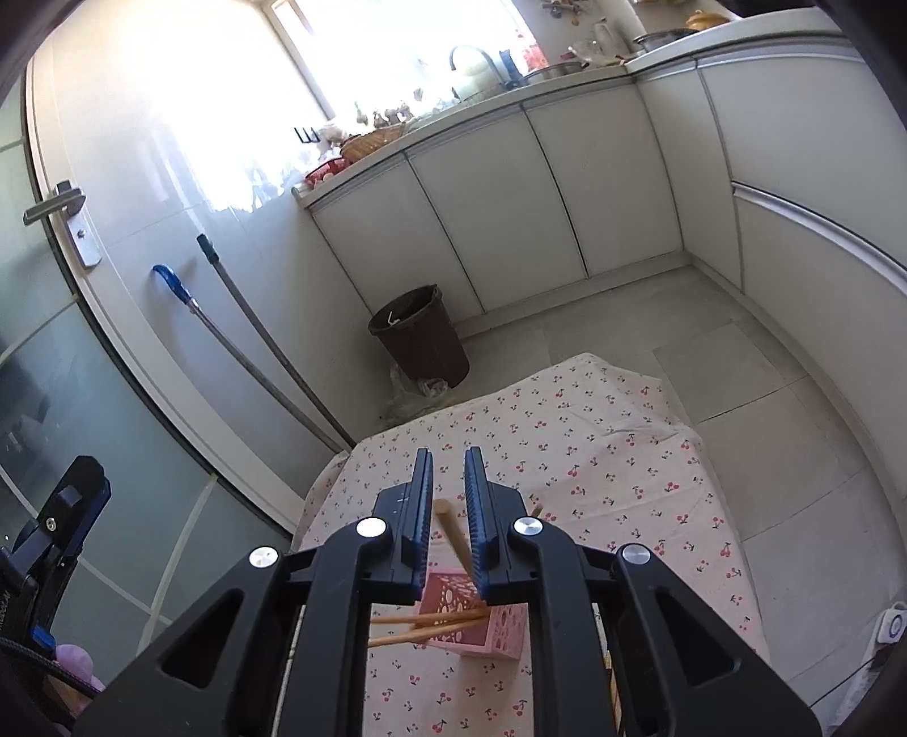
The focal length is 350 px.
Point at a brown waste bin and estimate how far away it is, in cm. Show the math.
Pixel: (414, 326)
Edge pixels: (390, 355), (454, 329)
Size in the image = sqrt((454 - 390)^2 + (355 - 329)^2) = 69 px
Physical size: about 21.9 cm
Depth = focal length * physical size / size in the image = 350 * 21.9 / 69 = 111.1 cm
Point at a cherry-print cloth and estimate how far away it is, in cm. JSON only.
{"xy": [587, 436], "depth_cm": 44.1}
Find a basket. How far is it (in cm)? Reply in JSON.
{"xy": [367, 144], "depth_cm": 102.3}
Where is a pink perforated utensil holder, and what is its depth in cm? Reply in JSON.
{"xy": [499, 635], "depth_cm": 23.2}
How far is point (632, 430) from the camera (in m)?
0.413
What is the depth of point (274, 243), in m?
0.901
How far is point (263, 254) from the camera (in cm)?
85.1
